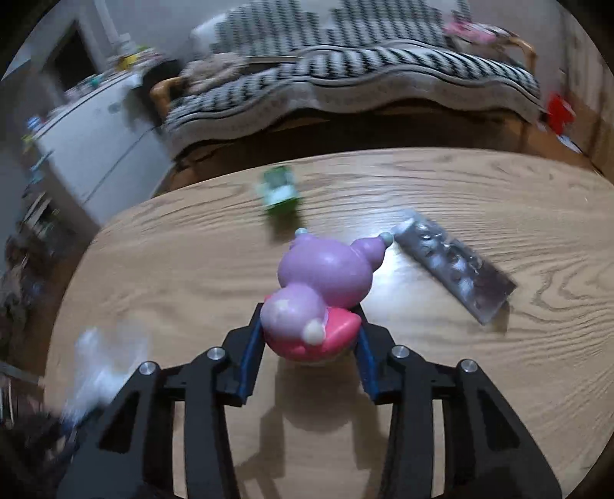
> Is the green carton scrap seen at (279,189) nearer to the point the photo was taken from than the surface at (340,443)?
No
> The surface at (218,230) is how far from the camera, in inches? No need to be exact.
10 in
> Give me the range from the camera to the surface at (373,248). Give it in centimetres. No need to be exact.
12 cm
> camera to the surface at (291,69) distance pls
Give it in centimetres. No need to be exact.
65 cm
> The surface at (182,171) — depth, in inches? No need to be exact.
54 in
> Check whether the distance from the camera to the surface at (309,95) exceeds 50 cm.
Yes
